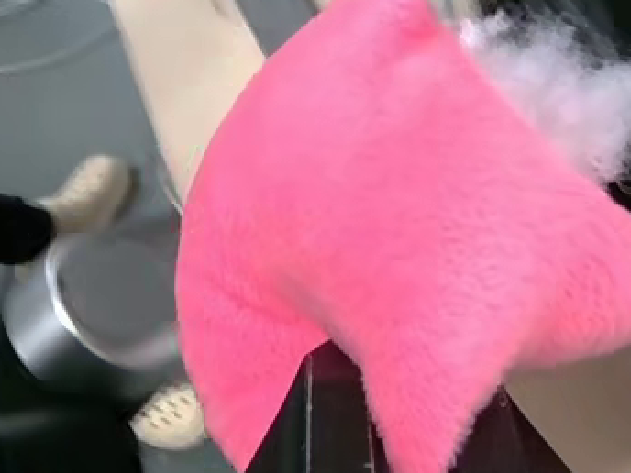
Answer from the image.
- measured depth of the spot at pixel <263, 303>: 4 in.
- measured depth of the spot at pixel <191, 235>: 4 in.
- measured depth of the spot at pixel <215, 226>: 4 in.
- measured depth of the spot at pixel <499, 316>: 3 in.
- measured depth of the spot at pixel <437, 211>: 3 in.
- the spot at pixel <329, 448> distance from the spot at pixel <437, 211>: 1 in.
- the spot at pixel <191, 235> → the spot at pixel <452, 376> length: 2 in.
